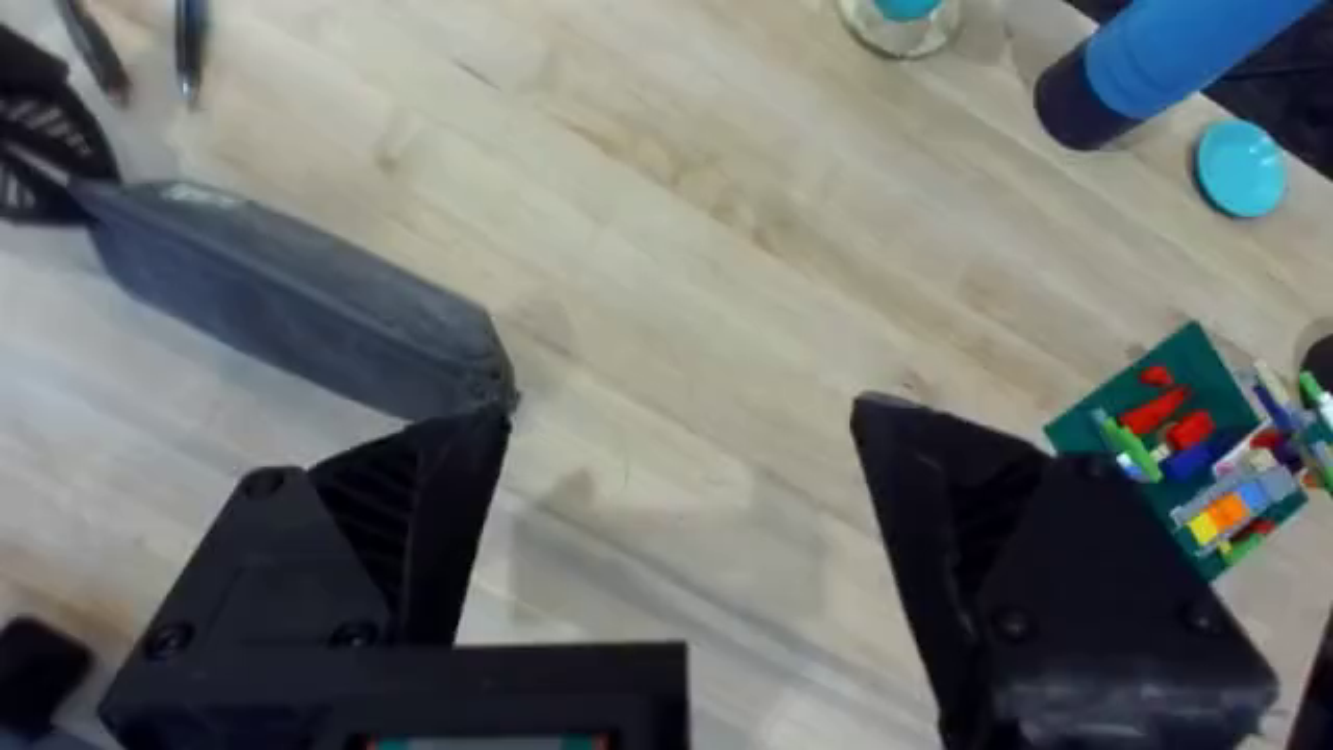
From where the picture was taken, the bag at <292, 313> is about 385 millimeters away.
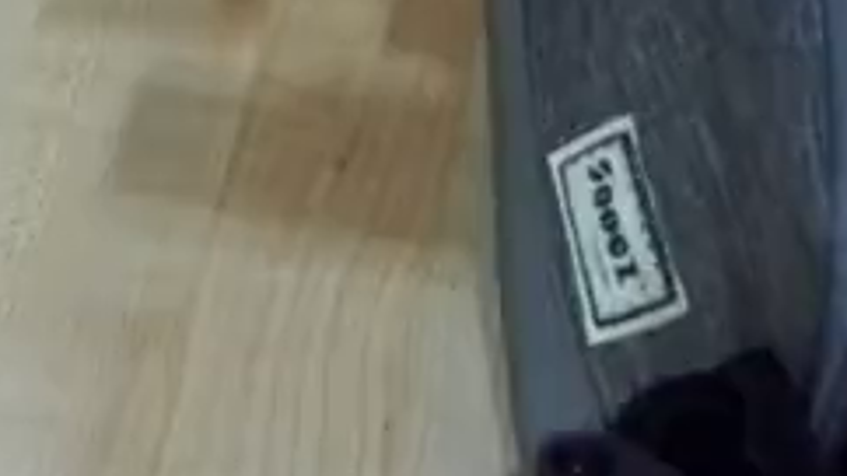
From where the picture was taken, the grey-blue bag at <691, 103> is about 209 millimeters away.
